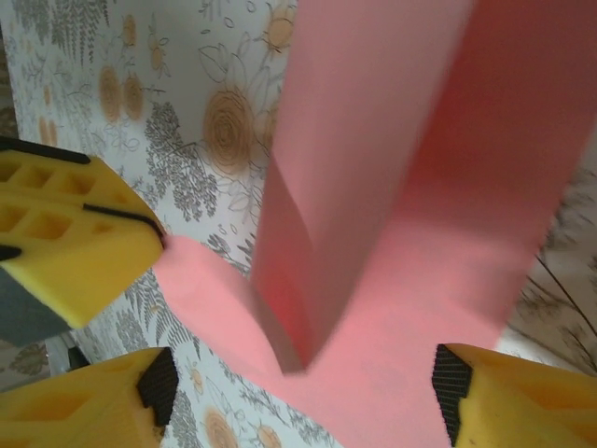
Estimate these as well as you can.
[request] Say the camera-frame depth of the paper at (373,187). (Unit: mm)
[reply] 122 millimeters.
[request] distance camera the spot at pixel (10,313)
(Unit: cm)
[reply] 11.1 centimeters.
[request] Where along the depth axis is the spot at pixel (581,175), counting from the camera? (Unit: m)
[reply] 0.083 meters.
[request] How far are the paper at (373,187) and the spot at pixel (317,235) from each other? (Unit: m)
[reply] 0.033 meters.
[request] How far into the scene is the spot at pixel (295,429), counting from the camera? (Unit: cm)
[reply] 17.7 centimeters.
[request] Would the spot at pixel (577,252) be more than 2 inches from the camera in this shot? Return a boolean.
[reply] True
